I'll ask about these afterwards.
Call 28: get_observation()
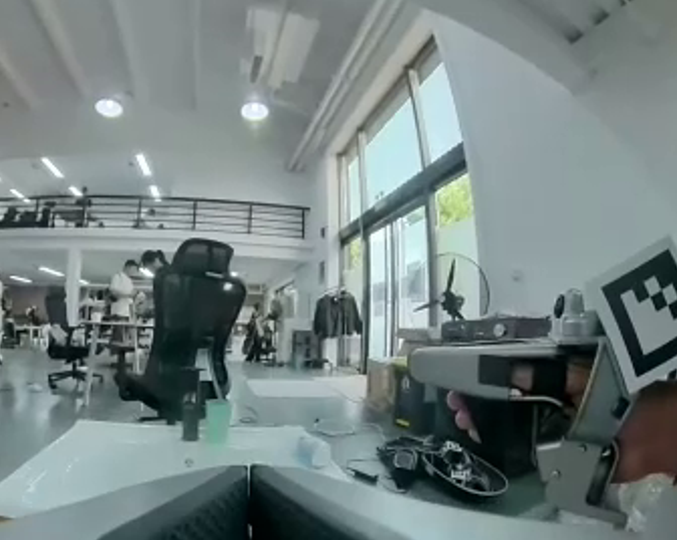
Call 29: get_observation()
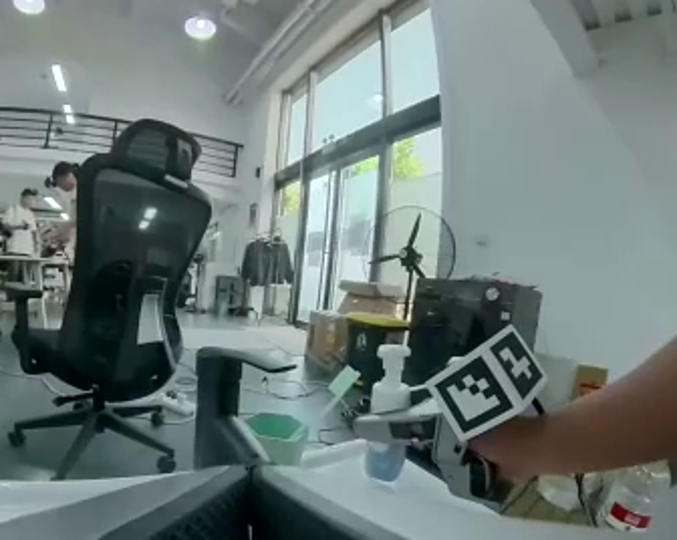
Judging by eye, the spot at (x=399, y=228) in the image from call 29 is 3.71 metres from the camera.
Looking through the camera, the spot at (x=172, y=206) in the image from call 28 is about 6.31 metres away.
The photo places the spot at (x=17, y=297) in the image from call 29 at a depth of 0.58 metres.
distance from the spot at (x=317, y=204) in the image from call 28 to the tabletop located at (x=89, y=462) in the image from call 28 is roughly 7.26 metres
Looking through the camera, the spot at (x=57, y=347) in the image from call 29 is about 0.58 metres away.
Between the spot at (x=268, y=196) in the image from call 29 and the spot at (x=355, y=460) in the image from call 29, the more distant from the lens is the spot at (x=268, y=196) in the image from call 29.
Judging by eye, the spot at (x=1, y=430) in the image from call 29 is 0.66 metres from the camera.
